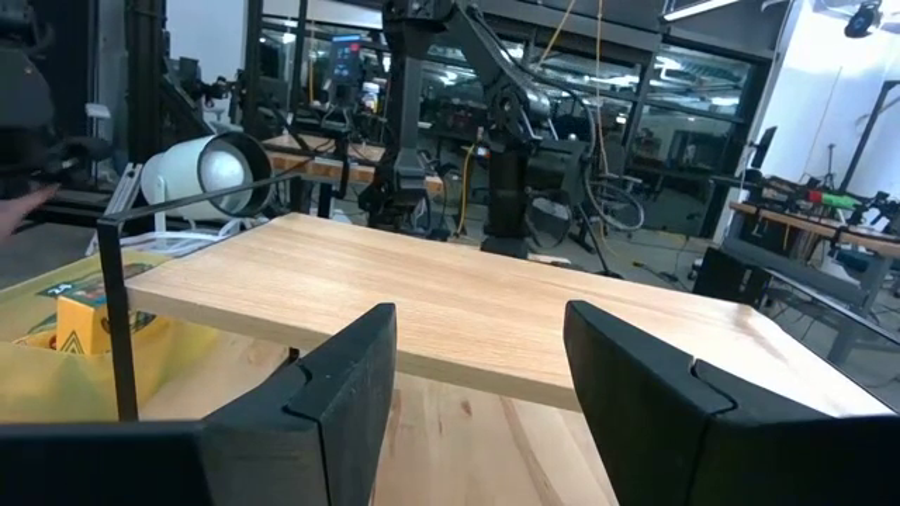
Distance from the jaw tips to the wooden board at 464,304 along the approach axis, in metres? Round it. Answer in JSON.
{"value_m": 0.16}

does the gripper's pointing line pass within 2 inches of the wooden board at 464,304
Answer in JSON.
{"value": false}

